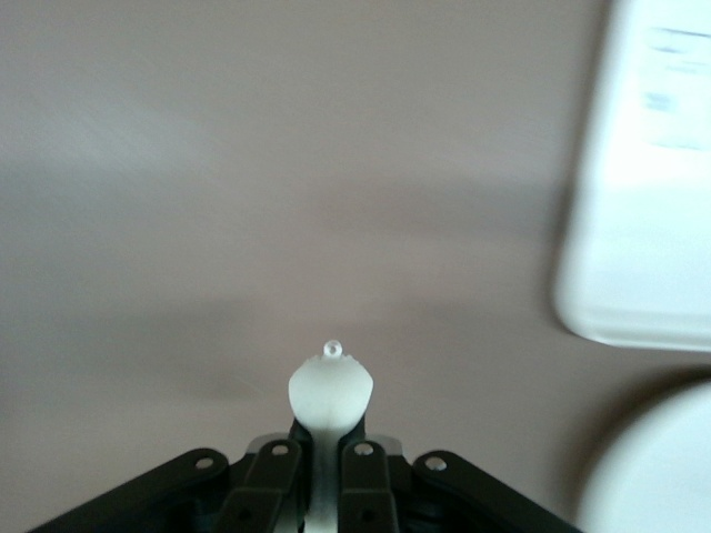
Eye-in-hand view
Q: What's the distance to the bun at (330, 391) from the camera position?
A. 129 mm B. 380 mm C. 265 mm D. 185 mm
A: A
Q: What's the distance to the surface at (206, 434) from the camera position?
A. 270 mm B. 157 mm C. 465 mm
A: A
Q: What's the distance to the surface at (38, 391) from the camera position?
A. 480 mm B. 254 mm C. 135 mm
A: B
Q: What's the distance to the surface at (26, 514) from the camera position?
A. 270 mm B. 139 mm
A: A
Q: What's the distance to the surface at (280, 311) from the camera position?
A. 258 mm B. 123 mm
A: A
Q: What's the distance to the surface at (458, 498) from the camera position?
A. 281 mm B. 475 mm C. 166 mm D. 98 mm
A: D
